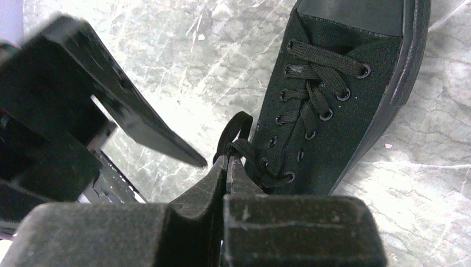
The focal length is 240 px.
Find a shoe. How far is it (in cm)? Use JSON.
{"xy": [349, 61], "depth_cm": 13.7}
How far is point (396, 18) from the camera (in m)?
0.13
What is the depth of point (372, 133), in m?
0.16
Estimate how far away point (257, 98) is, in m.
0.23
